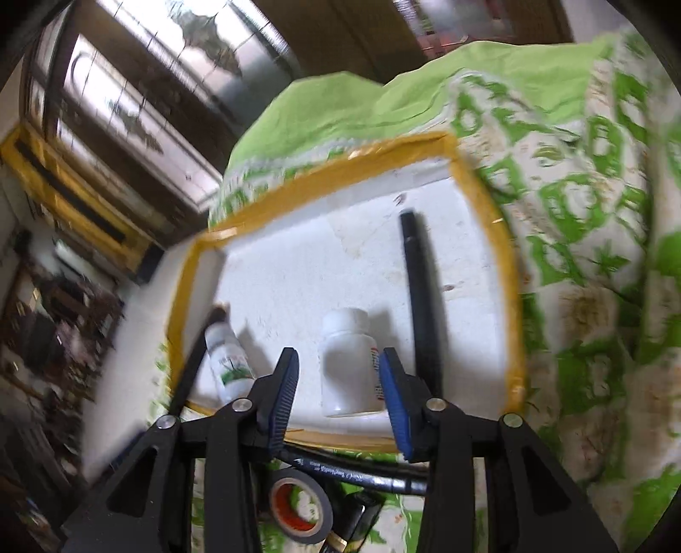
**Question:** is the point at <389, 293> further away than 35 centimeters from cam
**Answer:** no

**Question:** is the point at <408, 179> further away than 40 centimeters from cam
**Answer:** no

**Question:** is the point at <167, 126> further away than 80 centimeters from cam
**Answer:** yes

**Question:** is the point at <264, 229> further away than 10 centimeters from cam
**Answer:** yes

